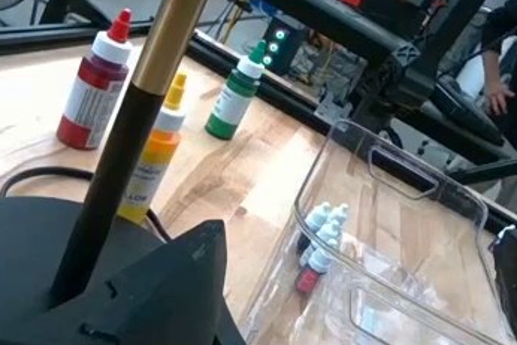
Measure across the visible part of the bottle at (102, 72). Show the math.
Real size ≈ 12.5 cm
Opposite edges: (74, 146), (126, 9)
Size in pixels = sqrt((126 - 74)^2 + (146 - 9)^2) = 147 px
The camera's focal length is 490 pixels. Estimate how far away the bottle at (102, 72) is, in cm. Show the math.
Depth = focal length * real size / size in pixels = 490 * 12.5 / 147 = 41.7 cm
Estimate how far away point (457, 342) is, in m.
0.282
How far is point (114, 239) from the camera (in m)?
0.299
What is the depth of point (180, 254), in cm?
8.4
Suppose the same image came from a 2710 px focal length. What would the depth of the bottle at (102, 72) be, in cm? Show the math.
Depth = focal length * real size / size in pixels = 2710 * 12.5 / 147 = 230.4 cm
